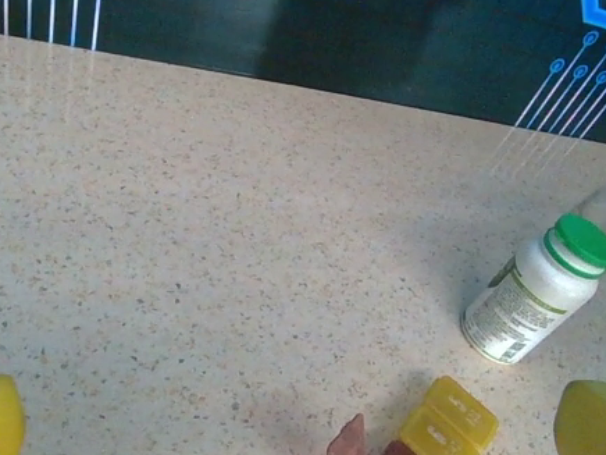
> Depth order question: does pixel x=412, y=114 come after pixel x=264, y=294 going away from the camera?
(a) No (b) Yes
b
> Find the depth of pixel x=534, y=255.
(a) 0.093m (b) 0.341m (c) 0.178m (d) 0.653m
b
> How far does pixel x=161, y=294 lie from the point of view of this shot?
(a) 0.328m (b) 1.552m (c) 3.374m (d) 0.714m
a
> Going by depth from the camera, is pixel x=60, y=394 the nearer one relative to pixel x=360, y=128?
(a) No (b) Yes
b
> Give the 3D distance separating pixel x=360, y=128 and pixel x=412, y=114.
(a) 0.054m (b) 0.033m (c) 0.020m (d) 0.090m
d
